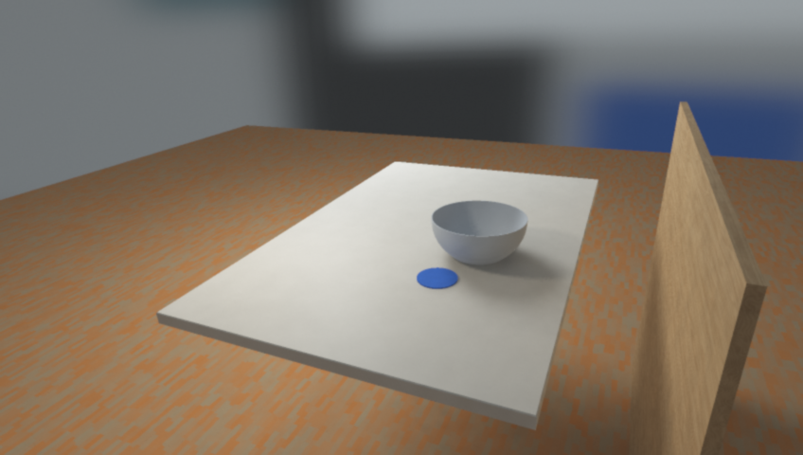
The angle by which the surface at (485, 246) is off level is 78 deg.
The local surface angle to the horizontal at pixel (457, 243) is 80 deg.
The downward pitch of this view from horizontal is 23 deg.
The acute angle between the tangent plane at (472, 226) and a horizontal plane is 55 deg.
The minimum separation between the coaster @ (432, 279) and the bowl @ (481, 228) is 38 millimetres.
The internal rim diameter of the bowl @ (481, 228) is 236 millimetres.
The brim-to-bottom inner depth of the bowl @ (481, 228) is 98 millimetres.
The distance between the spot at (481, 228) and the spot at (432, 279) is 277 millimetres.
